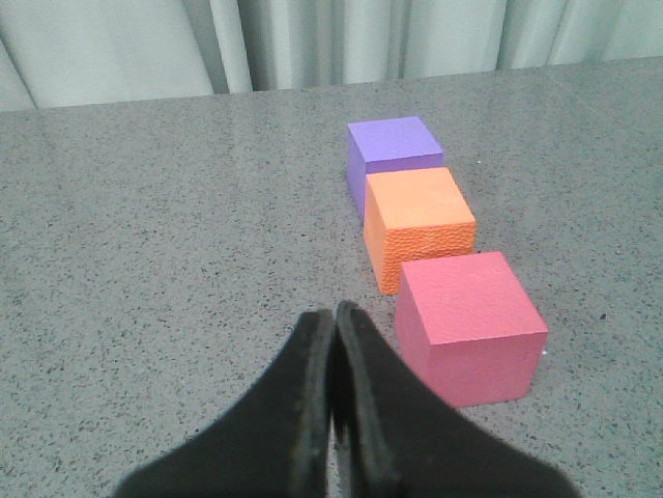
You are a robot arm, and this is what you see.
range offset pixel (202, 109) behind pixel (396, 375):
0.49 metres.
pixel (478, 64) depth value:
0.64 metres.
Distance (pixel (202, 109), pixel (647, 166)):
0.45 metres.
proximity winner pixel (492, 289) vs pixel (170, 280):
Pixel (492, 289).
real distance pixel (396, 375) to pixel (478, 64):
0.62 metres.
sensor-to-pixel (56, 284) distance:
0.36 metres.
